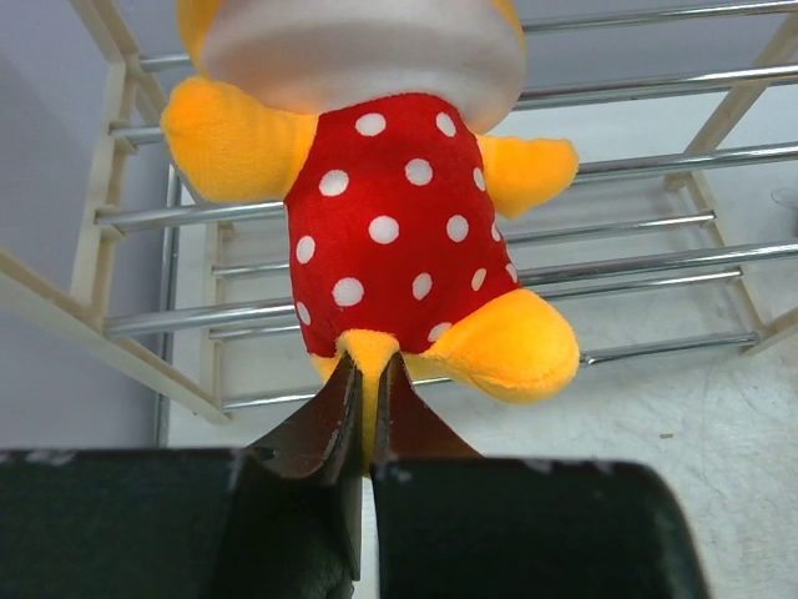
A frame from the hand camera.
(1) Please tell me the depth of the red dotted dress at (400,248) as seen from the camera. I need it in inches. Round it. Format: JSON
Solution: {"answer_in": 5}
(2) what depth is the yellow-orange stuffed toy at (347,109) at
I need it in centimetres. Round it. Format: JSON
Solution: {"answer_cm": 14}
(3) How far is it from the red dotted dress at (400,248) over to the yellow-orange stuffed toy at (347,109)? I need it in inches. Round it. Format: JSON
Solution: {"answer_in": 2}
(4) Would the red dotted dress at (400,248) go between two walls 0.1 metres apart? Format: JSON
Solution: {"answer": true}
